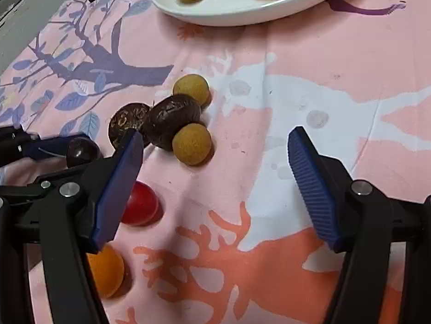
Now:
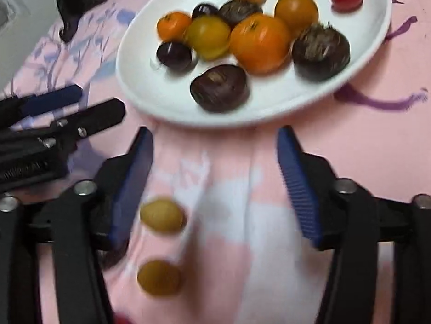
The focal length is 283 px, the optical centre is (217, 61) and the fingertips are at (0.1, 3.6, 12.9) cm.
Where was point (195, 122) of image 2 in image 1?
[220, 17]
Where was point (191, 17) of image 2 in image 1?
out of view
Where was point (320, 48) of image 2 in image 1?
out of view
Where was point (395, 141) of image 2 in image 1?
[379, 34]
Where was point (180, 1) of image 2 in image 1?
out of view
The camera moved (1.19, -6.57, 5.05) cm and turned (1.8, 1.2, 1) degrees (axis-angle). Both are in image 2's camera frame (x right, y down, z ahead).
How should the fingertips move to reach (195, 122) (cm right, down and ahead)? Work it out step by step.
Match in image 1: (220, 17)
Lens distortion: small
With the camera's turn undone = (220, 17) rotated by (-1.8, -1.2, -1) degrees = (213, 26)
Parallax in y = 26 − 122 = -96 px
Pixels from centre = 26 − 61 = -35 px
Depth = (focal length × move down − pixels from centre × move ahead) / parallax = (283 × (-6.57) − (-35) × 5.05) / (-96) = (-1859.31 − (-176.75)) / (-96) = -1682.56 / (-96) = 17.5 cm
Right of the camera = (x − centre x) × depth / focal length = (195 − 217) × 17.5 / 283 = -1.4 cm
Down from the camera = (y − centre y) × depth / focal length = (122 − 61) × 17.5 / 283 = 3.8 cm
From the fingertips = (right, down, depth) − fingertips = (-1.4, 3.8, 17.5) − (0.1, 3.6, 12.9) = (-1.5, 0.2, 4.6) cm
Between the fingers? no
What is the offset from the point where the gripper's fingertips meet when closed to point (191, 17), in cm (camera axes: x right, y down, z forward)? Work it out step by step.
Match in image 1: out of view, so can't triangulate
Depth by eye ≈ 27.9 cm
Right of the camera = (x − centre x) × depth / focal length = (191 − 217) × 27.9 / 283 = -2.6 cm
Down from the camera = (y − centre y) × depth / focal length = (17 − 61) × 27.9 / 283 = -4.3 cm
From the fingertips = (right, down, depth) − fingertips = (-2.6, -4.3, 27.9) − (0.1, 3.6, 12.9) = (-2.7, -7.9, 15.0) cm
Between the fingers? no
